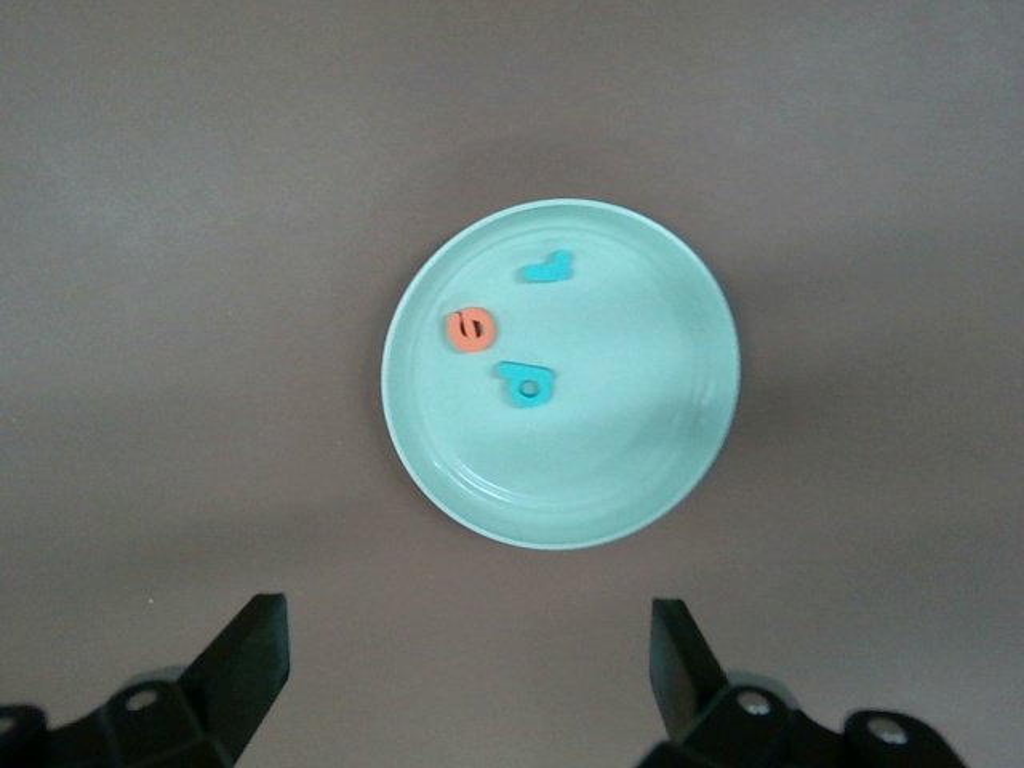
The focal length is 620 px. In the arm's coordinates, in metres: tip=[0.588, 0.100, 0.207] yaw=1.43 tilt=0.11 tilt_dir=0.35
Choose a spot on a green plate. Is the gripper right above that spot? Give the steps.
Green plate: pixel (640, 480)
Going straight down, the gripper lands at: (475, 414)
Offset right in the image: about 0.099 m
Offset up in the image: about -0.044 m
Image right, in the arm's axes = (cos(yaw), sin(yaw)) = (cos(1.43), sin(1.43)) = (0.140, 0.990)
Image up, in the arm's axes = (-sin(yaw), cos(yaw)) = (-0.990, 0.140)
Move = offset right * image right + offset up * image up = 0.099 * (0.140, 0.990) + (-0.044) * (-0.990, 0.140) = (0.057, 0.092) m
Goal = tip + move = (0.588, 0.100) + (0.057, 0.092) = (0.645, 0.192) m
Length of the move = sqrt(0.057^2 + 0.092^2) = 0.108 m
Lined up (within 0.02 m)? 0.108 >= 0.02, so no
